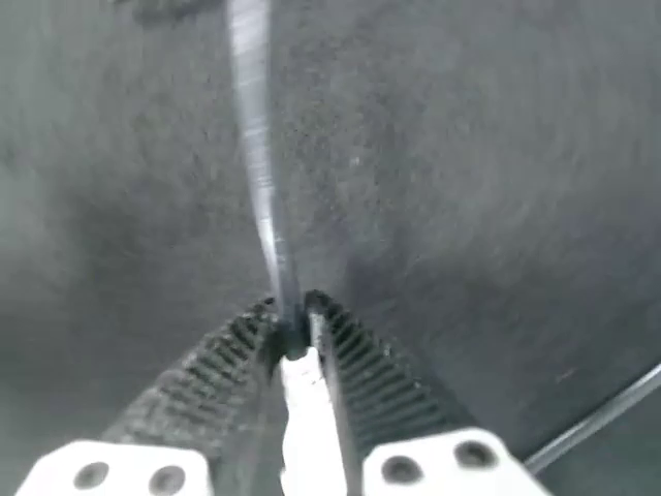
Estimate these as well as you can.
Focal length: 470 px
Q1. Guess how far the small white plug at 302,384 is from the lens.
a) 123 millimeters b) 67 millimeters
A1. a) 123 millimeters

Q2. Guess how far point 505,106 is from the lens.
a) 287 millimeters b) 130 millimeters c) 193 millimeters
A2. b) 130 millimeters

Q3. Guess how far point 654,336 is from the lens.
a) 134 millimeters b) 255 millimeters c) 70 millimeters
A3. a) 134 millimeters

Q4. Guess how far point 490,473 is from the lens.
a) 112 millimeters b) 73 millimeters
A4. b) 73 millimeters

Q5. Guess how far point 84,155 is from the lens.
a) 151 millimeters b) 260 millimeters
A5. a) 151 millimeters

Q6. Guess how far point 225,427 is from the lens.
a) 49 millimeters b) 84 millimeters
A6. b) 84 millimeters

